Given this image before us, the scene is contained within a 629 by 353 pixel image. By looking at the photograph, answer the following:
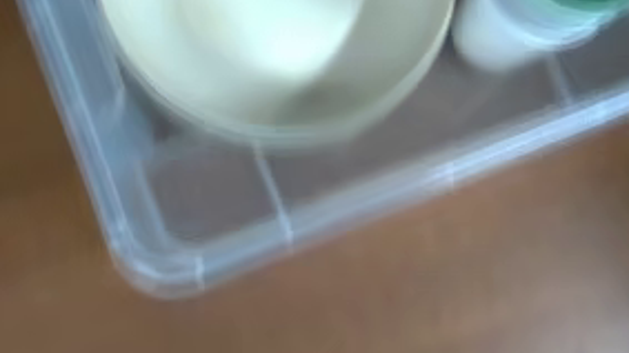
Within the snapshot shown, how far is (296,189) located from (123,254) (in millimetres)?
165

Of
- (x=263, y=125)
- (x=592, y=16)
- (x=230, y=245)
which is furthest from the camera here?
(x=263, y=125)

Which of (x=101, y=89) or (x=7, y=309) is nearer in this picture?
(x=101, y=89)

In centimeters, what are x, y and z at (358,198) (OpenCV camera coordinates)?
(2.0, 1.1, 33.6)

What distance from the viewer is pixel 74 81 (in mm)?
324

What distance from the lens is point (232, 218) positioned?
45.0 cm

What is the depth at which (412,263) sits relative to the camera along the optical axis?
462 millimetres

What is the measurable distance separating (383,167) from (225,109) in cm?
11.2

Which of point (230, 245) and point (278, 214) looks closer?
point (230, 245)

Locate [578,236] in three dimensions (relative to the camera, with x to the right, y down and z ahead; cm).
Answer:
(17.2, 4.0, 47.9)

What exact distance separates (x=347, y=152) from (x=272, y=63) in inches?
2.95

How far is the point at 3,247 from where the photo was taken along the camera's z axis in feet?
1.412

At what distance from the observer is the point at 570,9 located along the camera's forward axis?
1.194 ft

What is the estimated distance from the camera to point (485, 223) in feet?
1.551

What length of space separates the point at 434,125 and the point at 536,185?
0.256 feet

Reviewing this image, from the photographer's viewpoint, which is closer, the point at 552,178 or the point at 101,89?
the point at 101,89

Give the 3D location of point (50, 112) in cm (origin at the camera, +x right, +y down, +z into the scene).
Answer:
(-16.7, -4.0, 44.8)

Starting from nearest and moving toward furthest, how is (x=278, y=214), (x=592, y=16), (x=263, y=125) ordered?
(x=592, y=16) → (x=263, y=125) → (x=278, y=214)

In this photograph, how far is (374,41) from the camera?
446mm

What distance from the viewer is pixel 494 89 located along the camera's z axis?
1.600 feet

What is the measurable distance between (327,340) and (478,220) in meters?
0.125

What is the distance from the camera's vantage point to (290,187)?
459mm

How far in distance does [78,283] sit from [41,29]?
171 mm
